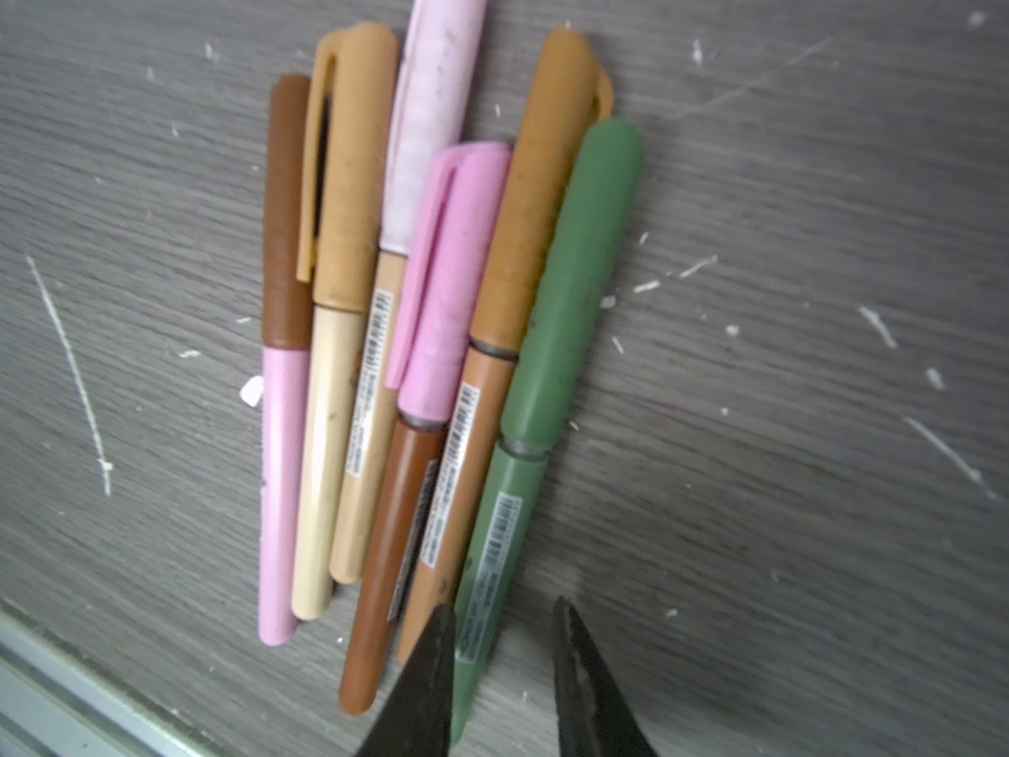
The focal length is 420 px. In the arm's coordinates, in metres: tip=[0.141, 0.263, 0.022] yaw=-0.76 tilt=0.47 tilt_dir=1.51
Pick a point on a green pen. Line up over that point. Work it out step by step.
Green pen: at (557, 295)
Where the gripper would land: (510, 609)
Error right in the picture ≈ 0.012 m
Error up in the picture ≈ 0.068 m
Picture right, in the arm's axes = (cos(yaw), sin(yaw)) = (cos(-0.76), sin(-0.76)) = (0.725, -0.689)
Picture up, in the arm's axes = (-sin(yaw), cos(yaw)) = (0.689, 0.725)
Move = error right · picture right + error up · picture up = 0.012 · (0.725, -0.689) + 0.068 · (0.689, 0.725) = (0.056, 0.041) m
Goal = tip + move = (0.141, 0.263) + (0.056, 0.041) = (0.197, 0.304) m
Distance to move = √(0.056² + 0.041²) = 0.069 m
Lined up already (within 0.02 m)? 0.069 ≥ 0.02, so no
